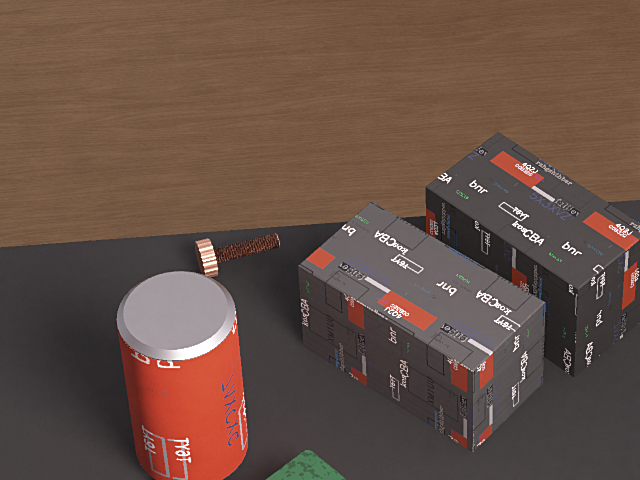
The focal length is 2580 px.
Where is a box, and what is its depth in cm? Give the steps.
Position in the image: (422, 325)
Edge pixels: (312, 254), (532, 392)
Apparent span = √((532 − 312)² + (392 − 254)²) = 260 px
Real span ≈ 15.4 cm
Depth = focal length × real span / apparent span = 2580 × 15.4 / 260 = 152.8 cm
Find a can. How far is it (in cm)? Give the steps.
Position in the image: (183, 376)
Edge pixels: (126, 382), (241, 371)
Apparent span = √((241 − 126)² + (382 − 371)²) = 116 px
Real span ≈ 6.5 cm
Depth = focal length × real span / apparent span = 2580 × 6.5 / 116 = 144.6 cm
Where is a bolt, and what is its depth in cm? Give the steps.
Position in the image: (230, 252)
Edge pixels: (198, 260), (278, 240)
Apparent span = √((278 − 198)² + (260 − 240)²) = 82 px
Real span ≈ 5.3 cm
Depth = focal length × real span / apparent span = 2580 × 5.3 / 82 = 166.8 cm
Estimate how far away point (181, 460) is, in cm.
147.2
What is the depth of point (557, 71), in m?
3.065
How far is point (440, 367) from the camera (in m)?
1.473
